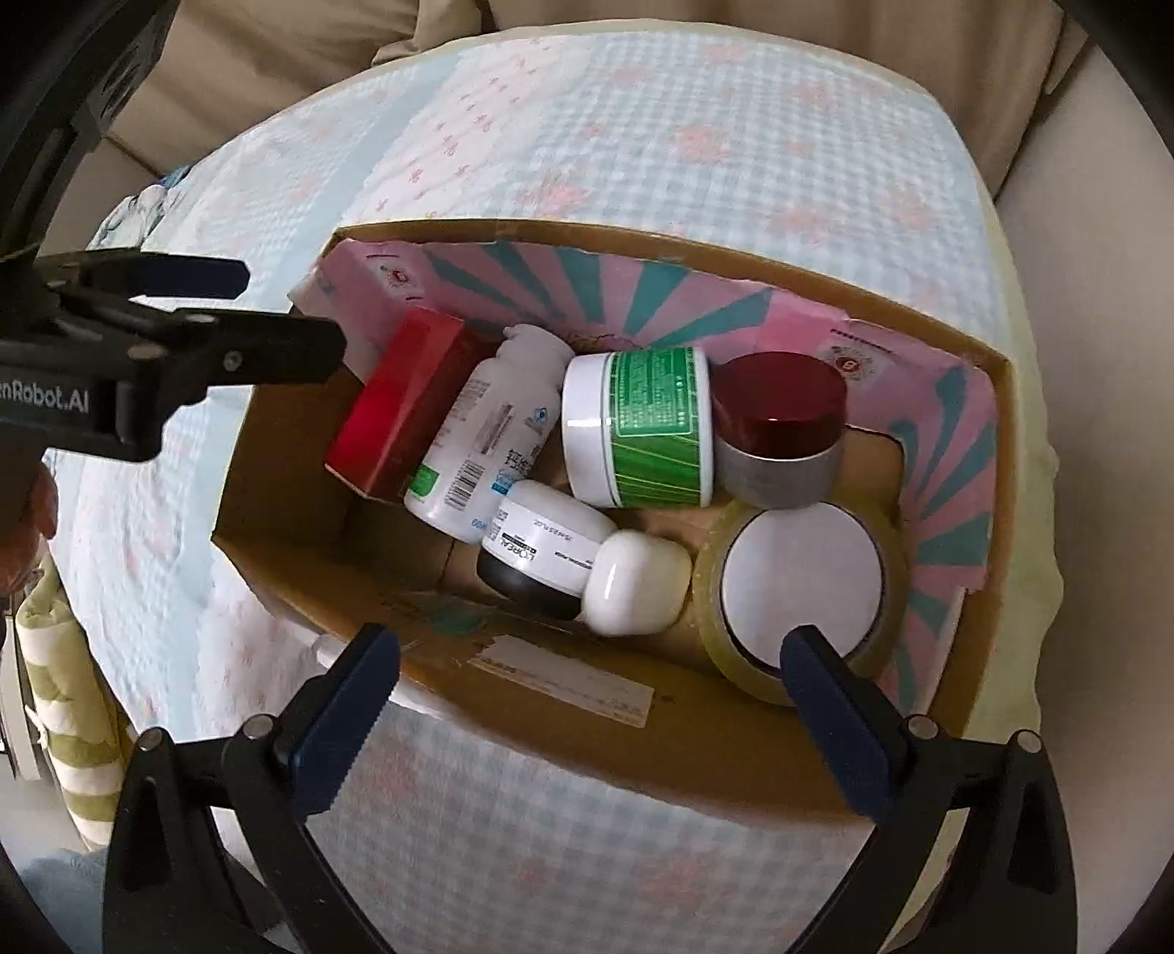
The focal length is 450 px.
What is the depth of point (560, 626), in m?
0.204
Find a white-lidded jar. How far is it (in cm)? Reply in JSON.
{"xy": [637, 419], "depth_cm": 15.9}
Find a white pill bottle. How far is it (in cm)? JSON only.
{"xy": [503, 415], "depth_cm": 19.5}
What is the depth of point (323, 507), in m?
0.223
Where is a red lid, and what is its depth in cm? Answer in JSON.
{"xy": [780, 405], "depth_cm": 14.5}
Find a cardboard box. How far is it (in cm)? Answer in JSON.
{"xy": [279, 544], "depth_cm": 19.1}
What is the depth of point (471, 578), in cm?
22.7
